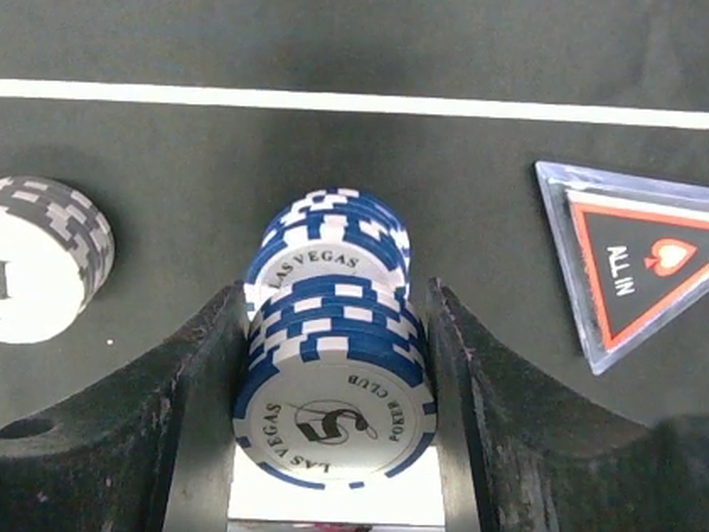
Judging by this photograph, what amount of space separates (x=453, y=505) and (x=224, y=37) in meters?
0.113

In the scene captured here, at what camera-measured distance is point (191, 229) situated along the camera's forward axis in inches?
7.25

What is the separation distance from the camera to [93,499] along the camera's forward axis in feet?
0.212

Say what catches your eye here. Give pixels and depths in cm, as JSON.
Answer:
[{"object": "red triangular marker", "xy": [657, 260], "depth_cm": 17.8}]

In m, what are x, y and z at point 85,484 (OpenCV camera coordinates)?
(-0.025, 0.020, 0.063)

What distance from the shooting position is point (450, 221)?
0.598 ft

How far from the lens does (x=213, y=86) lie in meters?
0.161

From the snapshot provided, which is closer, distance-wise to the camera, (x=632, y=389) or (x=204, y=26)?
(x=204, y=26)

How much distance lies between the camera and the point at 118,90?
0.161m

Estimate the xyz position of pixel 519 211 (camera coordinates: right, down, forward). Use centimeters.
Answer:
(4.5, -1.5, 18.0)

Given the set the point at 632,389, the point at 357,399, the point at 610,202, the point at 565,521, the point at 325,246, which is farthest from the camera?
the point at 632,389

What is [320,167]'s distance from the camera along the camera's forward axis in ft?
0.569

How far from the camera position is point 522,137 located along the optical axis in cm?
16.8

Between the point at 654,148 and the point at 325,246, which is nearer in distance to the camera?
the point at 325,246

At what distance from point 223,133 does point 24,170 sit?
55 mm

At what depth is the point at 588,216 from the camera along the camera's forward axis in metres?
0.171

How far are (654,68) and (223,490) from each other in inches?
5.39

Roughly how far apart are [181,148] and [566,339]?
12.8 cm
